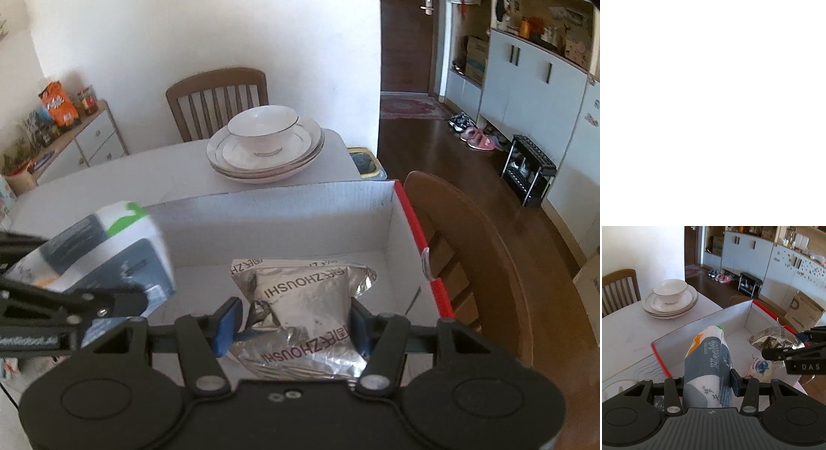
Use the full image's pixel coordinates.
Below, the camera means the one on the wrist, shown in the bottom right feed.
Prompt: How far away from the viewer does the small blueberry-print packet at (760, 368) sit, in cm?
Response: 26.4 centimetres.

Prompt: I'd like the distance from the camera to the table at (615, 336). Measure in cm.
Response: 33.8 centimetres.

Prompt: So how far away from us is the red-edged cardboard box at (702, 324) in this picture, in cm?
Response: 27.1 centimetres.

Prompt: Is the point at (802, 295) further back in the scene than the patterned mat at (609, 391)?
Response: Yes.

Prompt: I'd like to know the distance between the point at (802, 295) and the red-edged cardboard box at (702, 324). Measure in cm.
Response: 155.7 centimetres.

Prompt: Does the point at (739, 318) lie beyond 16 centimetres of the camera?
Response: Yes.

